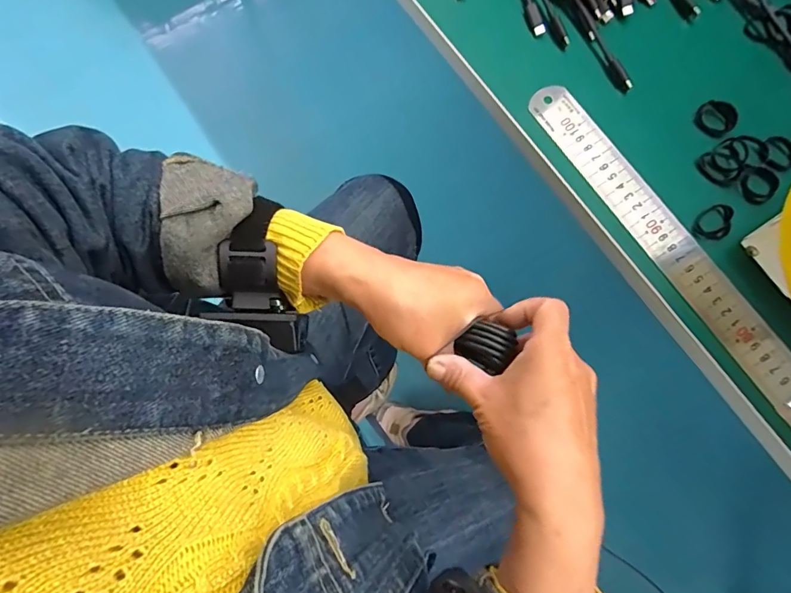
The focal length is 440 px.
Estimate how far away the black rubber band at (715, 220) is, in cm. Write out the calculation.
Opposite edges: (693, 222), (732, 222)
Actual size ≈ 2.9 cm
Size in the image = 732 − 693 = 39 px
Depth = focal length × actual size ÷ size in the image = 440 × 2.9 ÷ 39 = 32.7 cm
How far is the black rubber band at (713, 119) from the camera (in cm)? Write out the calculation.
Opposite edges: (693, 119), (738, 119)
Actual size ≈ 3.6 cm
Size in the image = 738 − 693 = 45 px
Depth = focal length × actual size ÷ size in the image = 440 × 3.6 ÷ 45 = 35.2 cm
